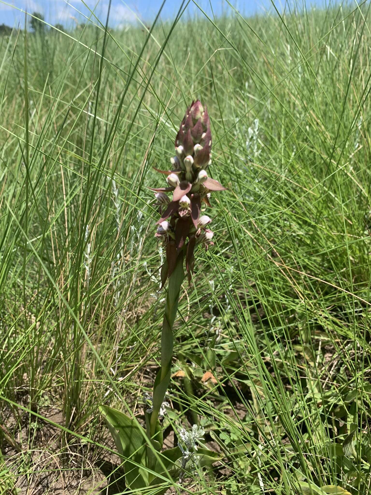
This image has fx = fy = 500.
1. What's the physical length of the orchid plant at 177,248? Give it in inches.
roughly 13.1 inches
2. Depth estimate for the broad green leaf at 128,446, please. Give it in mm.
roughly 505 millimeters
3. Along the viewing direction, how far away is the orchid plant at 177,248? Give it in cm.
roughly 41.7 centimeters
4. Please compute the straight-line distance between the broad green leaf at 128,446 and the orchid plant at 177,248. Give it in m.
roughly 0.226 meters
